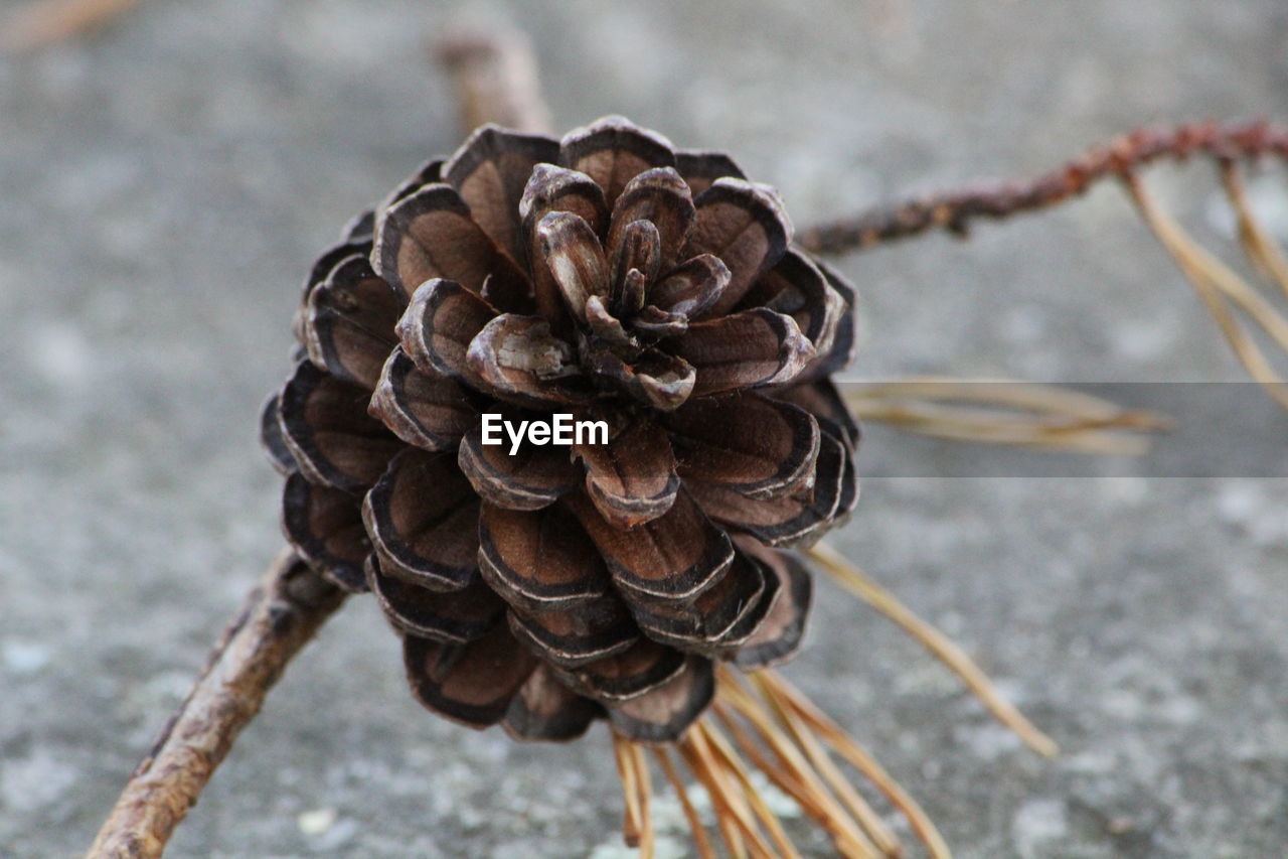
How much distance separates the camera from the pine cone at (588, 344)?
About 154mm from the camera.

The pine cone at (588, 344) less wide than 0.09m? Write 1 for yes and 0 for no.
1

